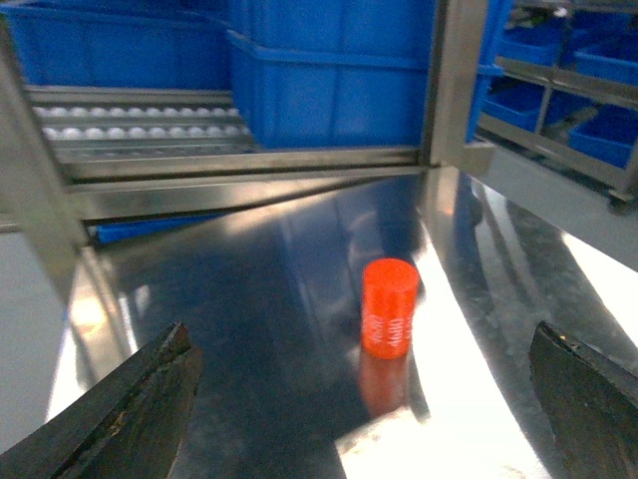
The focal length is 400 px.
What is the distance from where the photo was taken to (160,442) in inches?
3.19

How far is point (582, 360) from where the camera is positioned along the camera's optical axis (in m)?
0.081

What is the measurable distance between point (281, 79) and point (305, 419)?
52.4 centimetres

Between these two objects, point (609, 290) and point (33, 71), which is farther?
point (33, 71)

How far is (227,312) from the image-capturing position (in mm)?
441

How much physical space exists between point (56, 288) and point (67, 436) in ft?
2.015

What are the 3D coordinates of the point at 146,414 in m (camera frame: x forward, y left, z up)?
(0.075, 0.034, -0.032)

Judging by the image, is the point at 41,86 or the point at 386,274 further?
the point at 41,86

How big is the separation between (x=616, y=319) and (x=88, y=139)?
84.4 centimetres

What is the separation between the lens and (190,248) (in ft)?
1.809

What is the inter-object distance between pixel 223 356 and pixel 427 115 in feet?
1.752

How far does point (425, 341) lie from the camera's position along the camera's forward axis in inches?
15.46

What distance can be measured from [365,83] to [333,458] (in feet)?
1.955

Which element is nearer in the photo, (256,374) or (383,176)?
(256,374)

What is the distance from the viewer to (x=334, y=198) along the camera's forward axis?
2.144 ft

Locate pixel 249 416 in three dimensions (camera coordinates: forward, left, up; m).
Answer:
(0.332, 0.064, -0.140)

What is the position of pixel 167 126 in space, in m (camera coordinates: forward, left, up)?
(0.837, 0.331, 0.255)

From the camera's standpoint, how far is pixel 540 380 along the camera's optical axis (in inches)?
3.81

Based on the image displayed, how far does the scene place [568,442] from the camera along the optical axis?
0.087 m

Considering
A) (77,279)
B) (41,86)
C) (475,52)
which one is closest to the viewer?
(77,279)

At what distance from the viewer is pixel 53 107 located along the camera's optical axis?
863mm

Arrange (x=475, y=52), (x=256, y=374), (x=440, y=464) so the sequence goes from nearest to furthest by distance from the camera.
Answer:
(x=440, y=464), (x=256, y=374), (x=475, y=52)

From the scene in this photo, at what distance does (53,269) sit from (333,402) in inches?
17.93
